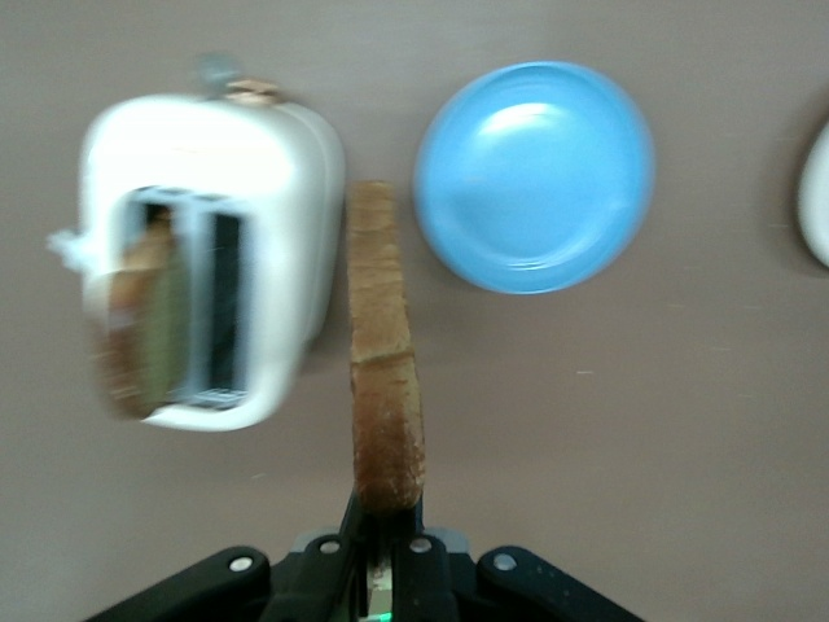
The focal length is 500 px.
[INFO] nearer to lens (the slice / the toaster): slice
